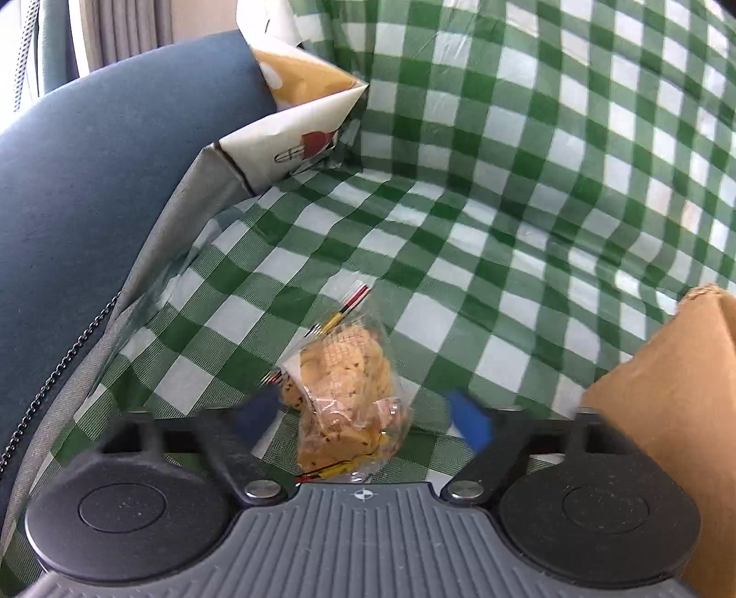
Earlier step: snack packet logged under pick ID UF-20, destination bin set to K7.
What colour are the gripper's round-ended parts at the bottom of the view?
They are black or dark grey.

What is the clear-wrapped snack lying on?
The green and white checked fabric

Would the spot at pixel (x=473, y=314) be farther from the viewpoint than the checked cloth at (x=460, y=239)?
No.

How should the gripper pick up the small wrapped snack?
Grip it gently around the middle so the contents don't get crushed and the thin wrapper doesn't tear.

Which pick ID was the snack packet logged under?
It was logged under pick ID UF-20.

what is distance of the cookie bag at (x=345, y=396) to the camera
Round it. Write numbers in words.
Sixteen centimetres.

